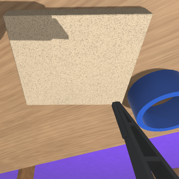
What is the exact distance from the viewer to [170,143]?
2.02m

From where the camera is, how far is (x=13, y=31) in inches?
6.36

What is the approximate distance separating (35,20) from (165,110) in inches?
10.32

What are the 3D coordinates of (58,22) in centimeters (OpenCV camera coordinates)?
(-3.4, -7.2, 16.3)

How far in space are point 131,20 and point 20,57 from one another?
0.14m

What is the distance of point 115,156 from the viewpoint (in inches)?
84.55

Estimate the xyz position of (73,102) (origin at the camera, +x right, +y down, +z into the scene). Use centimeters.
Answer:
(-2.8, 2.2, 25.0)

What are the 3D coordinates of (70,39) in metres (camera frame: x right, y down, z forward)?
(-0.024, -0.059, 0.177)

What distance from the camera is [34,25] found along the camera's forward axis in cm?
16.1

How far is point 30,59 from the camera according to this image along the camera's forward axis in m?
0.19

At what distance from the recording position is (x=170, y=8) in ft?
0.64

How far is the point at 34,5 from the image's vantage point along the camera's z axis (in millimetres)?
168

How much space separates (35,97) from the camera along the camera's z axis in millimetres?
233

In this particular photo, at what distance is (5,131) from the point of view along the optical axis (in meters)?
0.32
